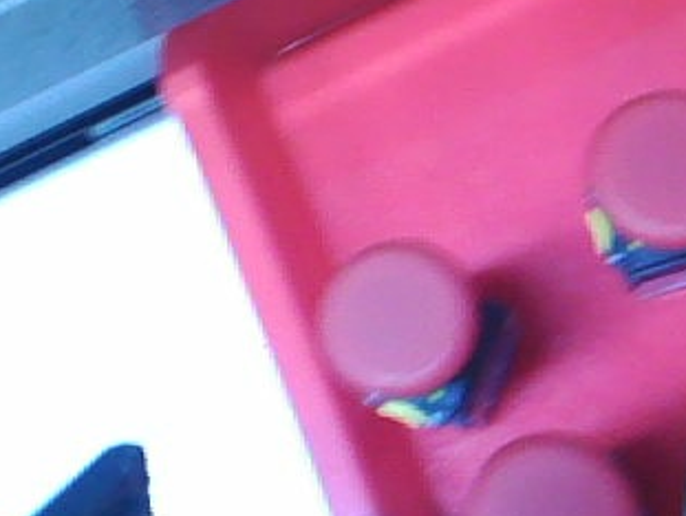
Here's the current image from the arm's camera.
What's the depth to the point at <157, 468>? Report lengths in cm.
Somewhere near 34.8 centimeters.
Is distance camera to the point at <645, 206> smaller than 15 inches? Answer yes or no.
yes
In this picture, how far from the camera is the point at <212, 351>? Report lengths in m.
Its depth is about 0.353 meters.
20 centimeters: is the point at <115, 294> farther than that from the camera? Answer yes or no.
yes
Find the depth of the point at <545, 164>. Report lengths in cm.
The camera is 33.2 centimeters from the point at <545, 164>.
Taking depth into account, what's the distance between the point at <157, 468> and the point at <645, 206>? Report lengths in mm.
Roughly 181 millimeters.
